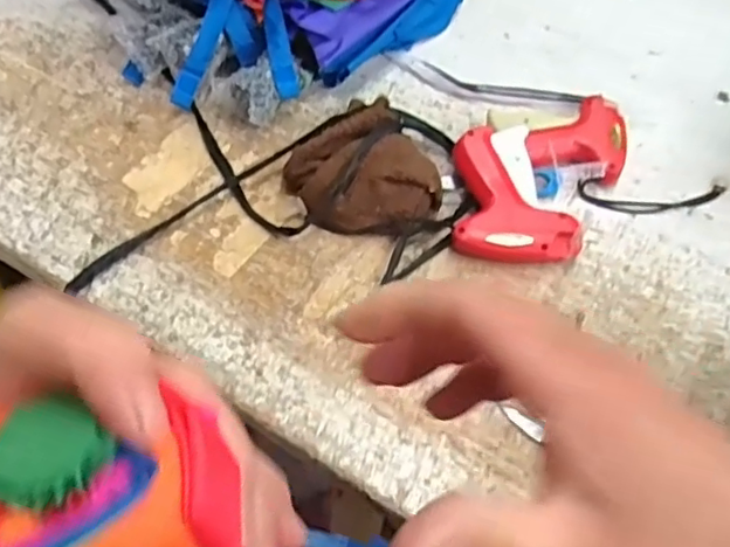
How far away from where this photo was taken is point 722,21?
817mm

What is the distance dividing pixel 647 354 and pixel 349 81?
0.38 m

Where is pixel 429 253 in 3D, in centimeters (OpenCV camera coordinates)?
(5.3, -1.7, 57.9)

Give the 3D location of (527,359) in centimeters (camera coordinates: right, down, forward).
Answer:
(4.4, 2.3, 19.0)

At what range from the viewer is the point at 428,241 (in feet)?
1.91

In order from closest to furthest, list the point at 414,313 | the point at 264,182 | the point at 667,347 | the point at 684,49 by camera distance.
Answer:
the point at 414,313 < the point at 667,347 < the point at 264,182 < the point at 684,49

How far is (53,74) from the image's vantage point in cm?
69.8

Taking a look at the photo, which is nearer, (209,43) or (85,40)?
(209,43)

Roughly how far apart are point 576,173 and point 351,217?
0.21 metres

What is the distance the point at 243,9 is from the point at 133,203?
0.22 metres

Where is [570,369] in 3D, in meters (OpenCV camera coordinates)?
(0.054, 0.026, 0.188)

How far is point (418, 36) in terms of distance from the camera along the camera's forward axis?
74.7 centimetres

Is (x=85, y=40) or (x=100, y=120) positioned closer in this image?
(x=100, y=120)

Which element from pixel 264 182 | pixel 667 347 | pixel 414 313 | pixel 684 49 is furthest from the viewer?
pixel 684 49

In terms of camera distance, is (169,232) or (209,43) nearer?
(169,232)

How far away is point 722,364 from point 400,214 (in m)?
0.27

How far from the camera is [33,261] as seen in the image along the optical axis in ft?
1.83

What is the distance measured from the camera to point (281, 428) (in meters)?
0.48

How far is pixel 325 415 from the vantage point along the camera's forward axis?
1.591ft

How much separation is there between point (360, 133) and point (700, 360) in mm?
318

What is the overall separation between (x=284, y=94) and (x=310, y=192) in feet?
0.39

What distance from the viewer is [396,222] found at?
22.64 inches

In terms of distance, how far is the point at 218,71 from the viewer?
67.5 centimetres
